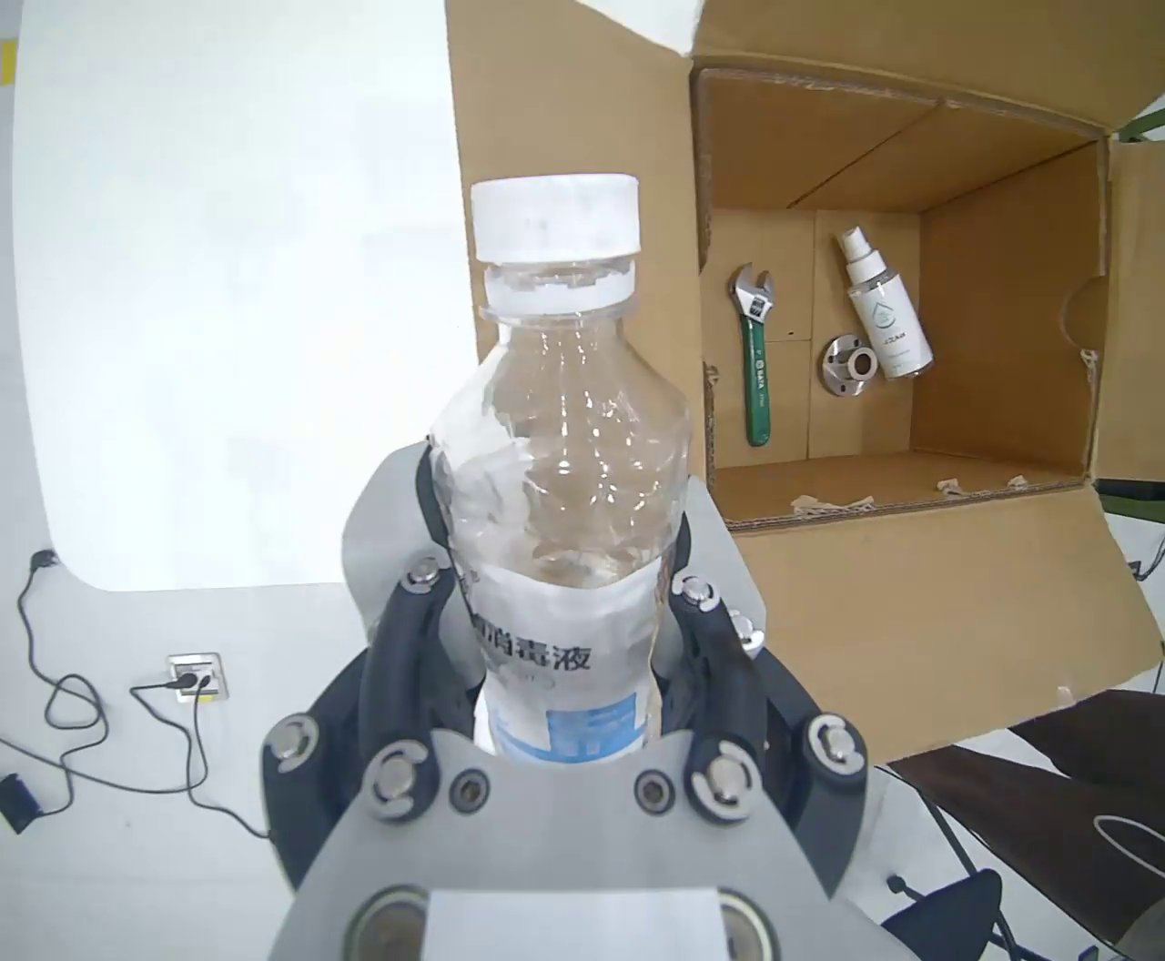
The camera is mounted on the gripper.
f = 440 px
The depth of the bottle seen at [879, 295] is 35.5 cm.
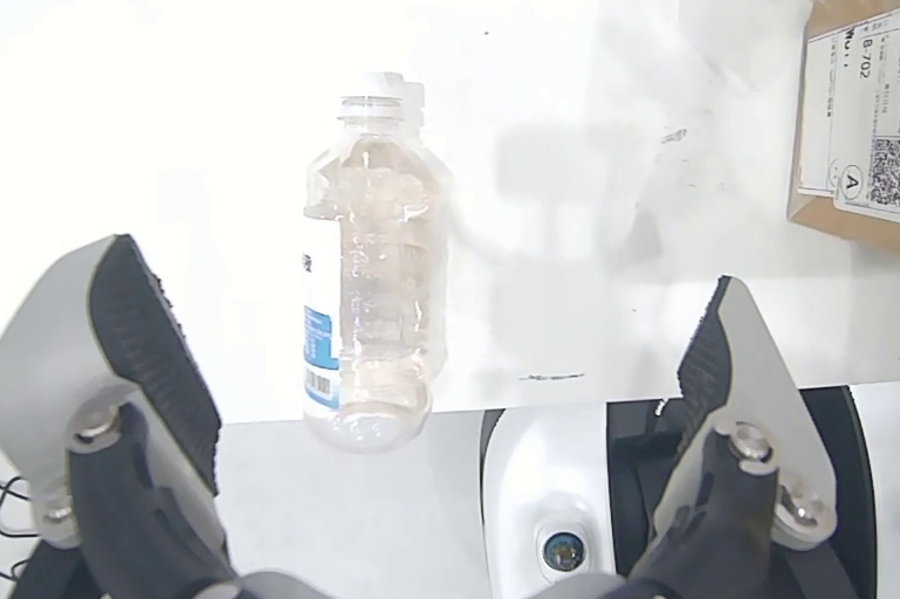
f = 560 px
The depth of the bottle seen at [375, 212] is 27.3 cm.
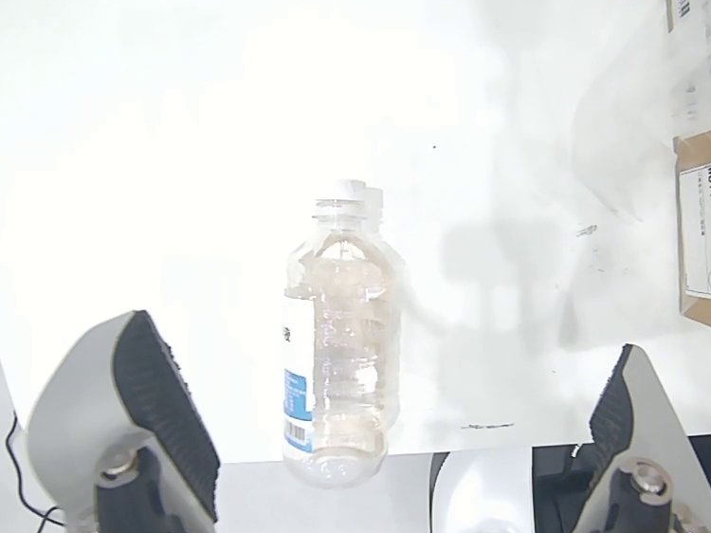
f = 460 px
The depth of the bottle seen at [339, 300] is 26.9 cm.
